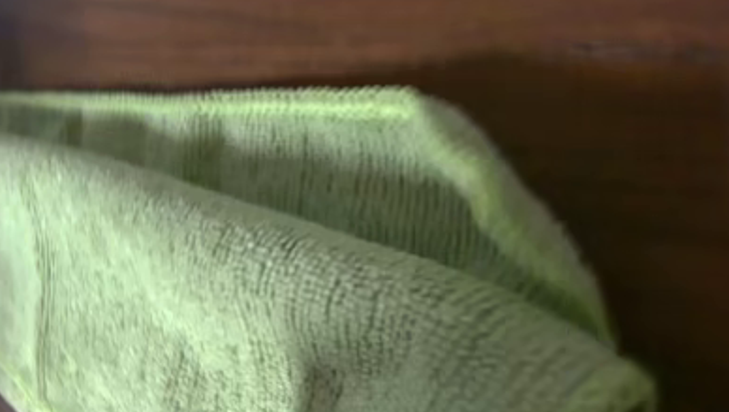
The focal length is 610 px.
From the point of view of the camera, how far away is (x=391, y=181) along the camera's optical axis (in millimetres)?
108

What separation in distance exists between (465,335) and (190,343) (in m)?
0.070

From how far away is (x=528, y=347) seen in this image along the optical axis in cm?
7.5

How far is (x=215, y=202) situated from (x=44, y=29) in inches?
5.89

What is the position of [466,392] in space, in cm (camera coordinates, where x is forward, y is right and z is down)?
(7.7, 1.3, 2.4)

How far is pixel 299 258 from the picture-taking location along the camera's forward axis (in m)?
0.099

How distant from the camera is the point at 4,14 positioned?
0.250 m

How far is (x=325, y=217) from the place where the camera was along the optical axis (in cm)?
11.8

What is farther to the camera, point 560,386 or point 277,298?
point 277,298

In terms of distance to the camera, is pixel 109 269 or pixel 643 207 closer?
pixel 643 207

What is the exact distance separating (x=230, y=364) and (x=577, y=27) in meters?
0.084

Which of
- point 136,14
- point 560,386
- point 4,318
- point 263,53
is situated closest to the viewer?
point 560,386

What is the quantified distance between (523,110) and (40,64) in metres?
0.196

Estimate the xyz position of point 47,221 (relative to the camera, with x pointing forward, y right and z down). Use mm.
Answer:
(170, -91, 4)

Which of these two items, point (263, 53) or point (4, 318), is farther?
point (4, 318)

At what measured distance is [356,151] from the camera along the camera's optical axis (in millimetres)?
114

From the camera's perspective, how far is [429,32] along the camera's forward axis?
0.371 ft

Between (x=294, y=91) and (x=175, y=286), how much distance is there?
0.159 ft

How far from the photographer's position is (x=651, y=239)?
0.288 feet

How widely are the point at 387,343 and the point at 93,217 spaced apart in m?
0.097

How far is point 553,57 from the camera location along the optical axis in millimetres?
98

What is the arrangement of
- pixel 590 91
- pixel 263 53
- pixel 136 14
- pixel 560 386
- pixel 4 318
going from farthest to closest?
pixel 4 318
pixel 136 14
pixel 263 53
pixel 590 91
pixel 560 386

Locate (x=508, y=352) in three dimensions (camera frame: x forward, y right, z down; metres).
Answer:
(0.076, 0.018, 0.018)
